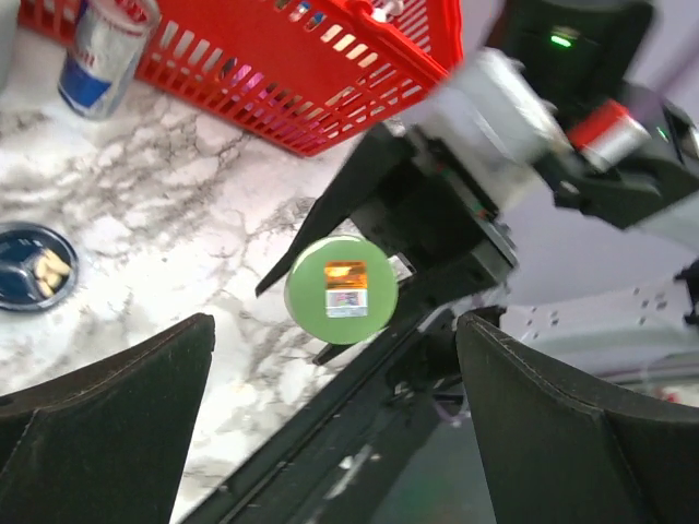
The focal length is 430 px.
Prompt: What width must the gripper clear to close on the green screw lid?
[a] 8.5 cm
[b] 4.9 cm
Response: b

Prompt: which of the green screw lid and the dark blue dish does the camera see from farther away
[a] the green screw lid
[b] the dark blue dish
Response: b

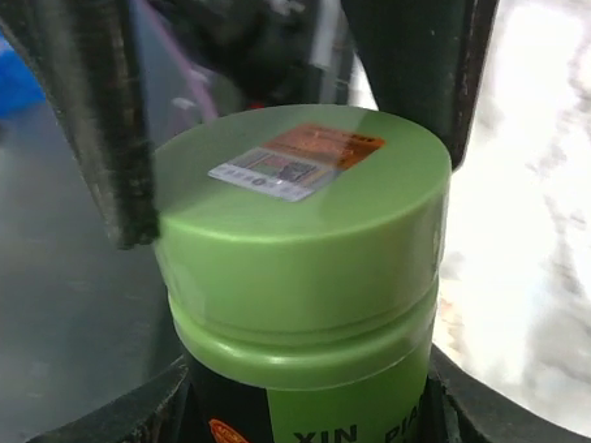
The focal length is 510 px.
Prompt: What width must the gripper clear to close on the green cap?
[a] 4.0 cm
[b] 6.9 cm
[c] 2.3 cm
[d] 12.0 cm
Response: a

